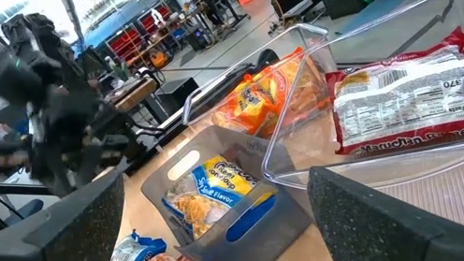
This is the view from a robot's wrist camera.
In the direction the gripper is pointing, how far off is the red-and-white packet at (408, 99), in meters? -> 0.17 m
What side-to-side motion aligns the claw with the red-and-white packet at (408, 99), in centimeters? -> 19 cm to the right
